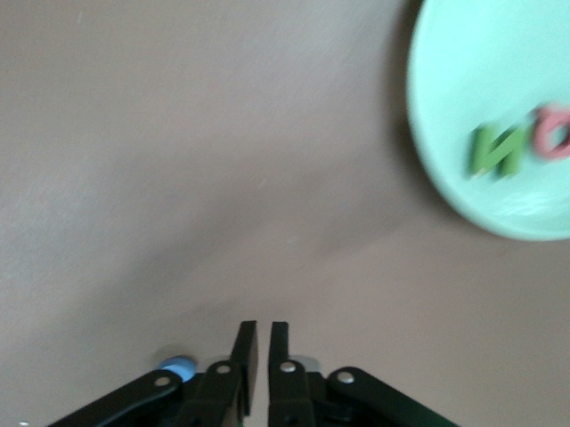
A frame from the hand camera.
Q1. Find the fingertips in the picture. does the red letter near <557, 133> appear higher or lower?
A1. higher

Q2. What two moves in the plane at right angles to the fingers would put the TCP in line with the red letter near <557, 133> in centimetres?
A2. right: 18.2 cm and up: 10.4 cm

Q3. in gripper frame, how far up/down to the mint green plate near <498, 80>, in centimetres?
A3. up: 13.5 cm

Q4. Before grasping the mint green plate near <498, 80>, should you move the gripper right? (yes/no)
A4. yes

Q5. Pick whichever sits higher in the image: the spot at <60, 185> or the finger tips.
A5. the spot at <60, 185>

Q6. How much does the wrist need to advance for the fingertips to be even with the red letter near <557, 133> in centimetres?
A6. roughly 6.3 cm

